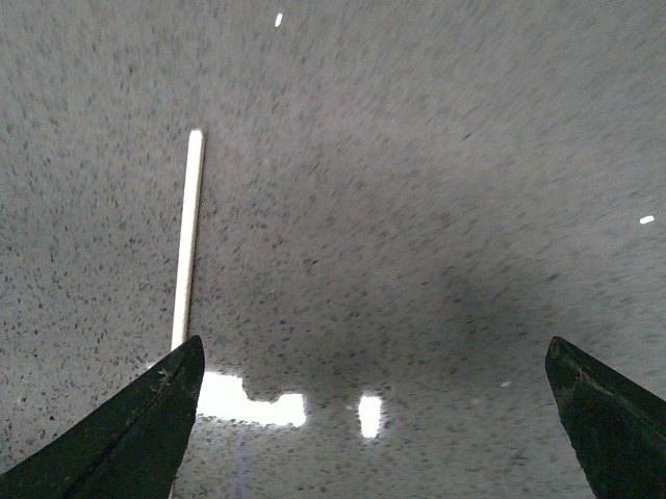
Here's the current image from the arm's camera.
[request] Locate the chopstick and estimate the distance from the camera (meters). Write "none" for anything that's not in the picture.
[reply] [186, 239], 0.214 meters
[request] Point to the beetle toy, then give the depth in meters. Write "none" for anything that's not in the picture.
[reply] none
